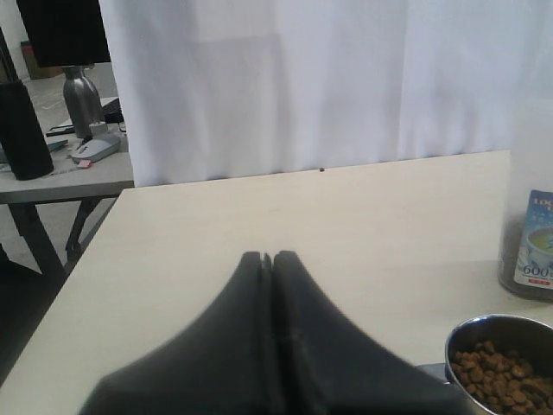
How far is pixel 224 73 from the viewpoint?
0.612m

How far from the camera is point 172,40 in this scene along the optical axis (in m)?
0.589

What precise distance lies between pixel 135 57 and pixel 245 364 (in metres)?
0.605

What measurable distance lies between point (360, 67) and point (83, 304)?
47.2 cm

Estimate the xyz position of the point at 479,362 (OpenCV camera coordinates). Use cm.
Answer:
(13.1, 11.1, 27.4)

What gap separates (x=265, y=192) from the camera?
0.639 meters

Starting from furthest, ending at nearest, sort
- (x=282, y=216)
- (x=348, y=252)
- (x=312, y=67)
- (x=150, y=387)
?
(x=312, y=67)
(x=282, y=216)
(x=348, y=252)
(x=150, y=387)

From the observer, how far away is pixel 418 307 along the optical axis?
0.398 meters

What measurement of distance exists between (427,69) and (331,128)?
0.528 ft

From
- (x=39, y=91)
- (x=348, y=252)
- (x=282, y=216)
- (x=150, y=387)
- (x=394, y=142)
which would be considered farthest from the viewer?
(x=39, y=91)

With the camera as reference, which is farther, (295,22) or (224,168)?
(224,168)

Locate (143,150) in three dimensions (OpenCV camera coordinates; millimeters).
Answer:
(-205, -59, 664)

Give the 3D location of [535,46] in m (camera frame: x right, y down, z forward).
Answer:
(0.381, -0.207, 0.628)

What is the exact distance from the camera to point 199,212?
0.604m

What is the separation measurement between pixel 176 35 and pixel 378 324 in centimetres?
45.0

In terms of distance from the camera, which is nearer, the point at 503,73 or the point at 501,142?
the point at 503,73

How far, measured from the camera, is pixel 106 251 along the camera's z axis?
1.763ft

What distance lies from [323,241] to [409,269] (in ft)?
0.345

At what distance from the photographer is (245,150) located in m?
0.672

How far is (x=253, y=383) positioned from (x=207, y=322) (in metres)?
0.024

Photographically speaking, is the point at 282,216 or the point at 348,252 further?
the point at 282,216

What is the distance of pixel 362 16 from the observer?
0.589 m

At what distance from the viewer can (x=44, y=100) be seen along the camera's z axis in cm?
311.2
